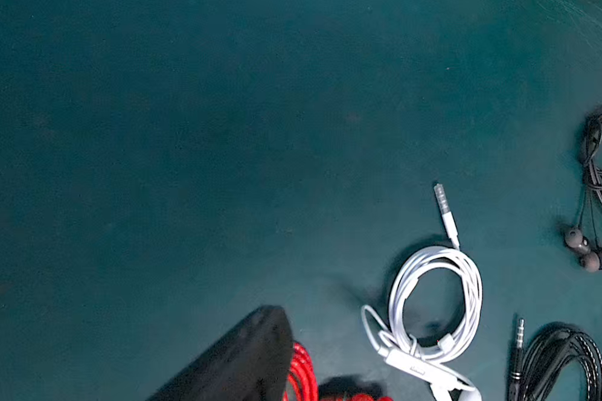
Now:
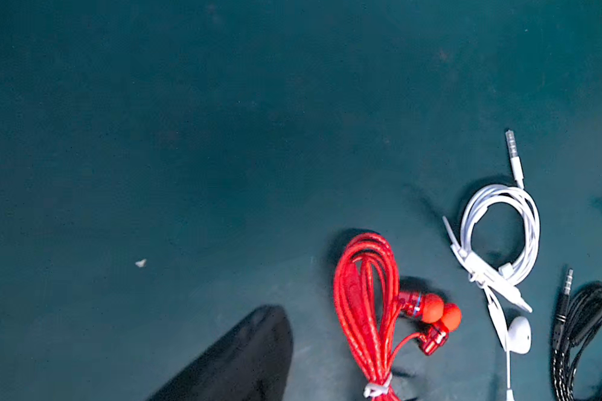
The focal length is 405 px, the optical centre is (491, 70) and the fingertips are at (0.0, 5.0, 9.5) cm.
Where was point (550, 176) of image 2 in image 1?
[489, 222]
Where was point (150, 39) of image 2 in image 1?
out of view
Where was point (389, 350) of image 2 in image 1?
out of view
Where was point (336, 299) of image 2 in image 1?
out of view
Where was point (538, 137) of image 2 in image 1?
[472, 183]
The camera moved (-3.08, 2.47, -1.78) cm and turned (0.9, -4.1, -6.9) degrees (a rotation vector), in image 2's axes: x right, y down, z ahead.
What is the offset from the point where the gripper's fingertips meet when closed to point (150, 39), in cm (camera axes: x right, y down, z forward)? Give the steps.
Same point in image 1: out of view, so can't triangulate
Depth by eye ≈ 15.6 cm
Right of the camera = (x - centre x) · depth / focal length = (150 - 491) · 15.6 / 405 = -13.1 cm
Down from the camera = (y - centre y) · depth / focal length = (39 - 70) · 15.6 / 405 = -1.2 cm
From the fingertips = (right, down, depth) - fingertips = (-13.1, -1.2, 15.6) - (0.0, 5.0, 9.5) = (-13.1, -6.2, 6.1) cm
Would the fingertips close on that exact spot? no
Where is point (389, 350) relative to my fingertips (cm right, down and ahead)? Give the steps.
Same point in image 1: out of view, so can't triangulate
Depth by eye ≈ 17.2 cm
Right of the camera ≈ -4.3 cm
Down from the camera ≈ 11.1 cm
From the fingertips = (right, down, depth) - fingertips = (-4.3, 11.1, 17.2) - (0.0, 5.0, 9.5) = (-4.3, 6.1, 7.7) cm
Would the fingertips close on that exact spot? no
